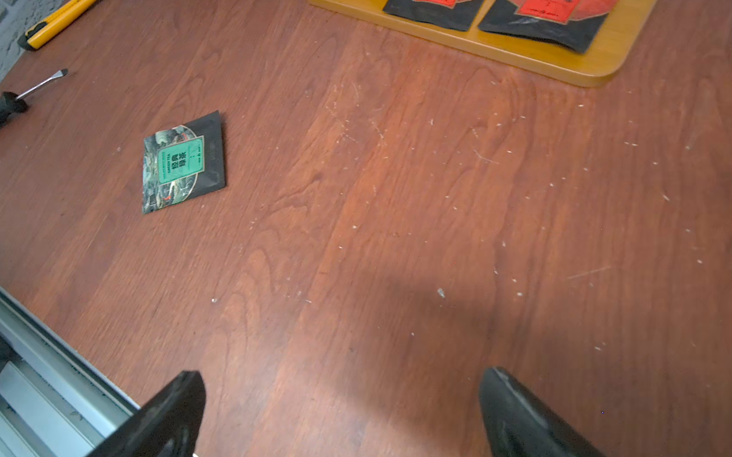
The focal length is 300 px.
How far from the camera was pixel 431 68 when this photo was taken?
0.263 m

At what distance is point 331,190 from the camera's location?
0.796 feet

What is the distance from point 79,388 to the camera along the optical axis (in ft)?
0.734

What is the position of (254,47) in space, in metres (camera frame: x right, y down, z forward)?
(-0.122, -0.185, 0.310)

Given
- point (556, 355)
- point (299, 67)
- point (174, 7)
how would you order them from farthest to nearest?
point (174, 7) → point (299, 67) → point (556, 355)

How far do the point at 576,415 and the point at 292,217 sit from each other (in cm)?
21.6

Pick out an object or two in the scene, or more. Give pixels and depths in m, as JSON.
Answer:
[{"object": "yellow utility knife", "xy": [63, 15], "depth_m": 0.393}]

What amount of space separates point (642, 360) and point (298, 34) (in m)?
0.367

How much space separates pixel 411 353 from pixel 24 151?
1.643 feet

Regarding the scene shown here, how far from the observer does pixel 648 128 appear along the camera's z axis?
0.220 meters

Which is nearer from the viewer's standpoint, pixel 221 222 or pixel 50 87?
pixel 221 222

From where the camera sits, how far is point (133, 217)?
0.269 metres

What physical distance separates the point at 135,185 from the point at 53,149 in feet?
0.508

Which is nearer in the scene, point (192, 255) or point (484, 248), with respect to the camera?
point (484, 248)

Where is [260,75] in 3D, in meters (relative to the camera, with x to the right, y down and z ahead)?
(-0.110, -0.148, 0.296)

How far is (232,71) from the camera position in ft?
1.003

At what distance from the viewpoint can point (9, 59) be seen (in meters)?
0.442

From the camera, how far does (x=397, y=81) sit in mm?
264
